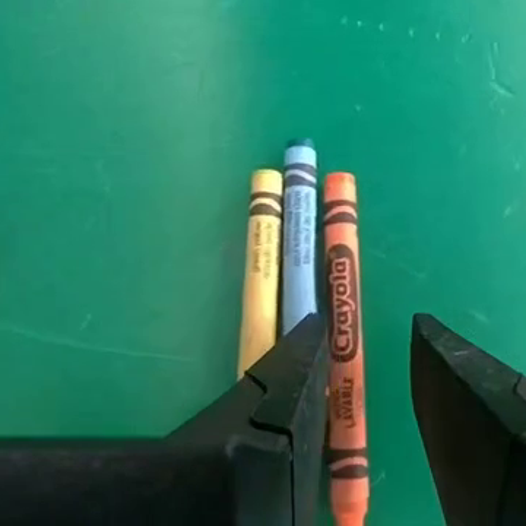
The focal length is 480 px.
If this photo were flipped top-to-bottom, would the paper-wrapped orange wax crayon at (339, 336) be to the right or left of the yellow crayon at (260, 263)? Right
Someone faces the lens and wants the paper-wrapped orange wax crayon at (339, 336). Starting from the yellow crayon at (260, 263), which way should they reach, their left or right? Left
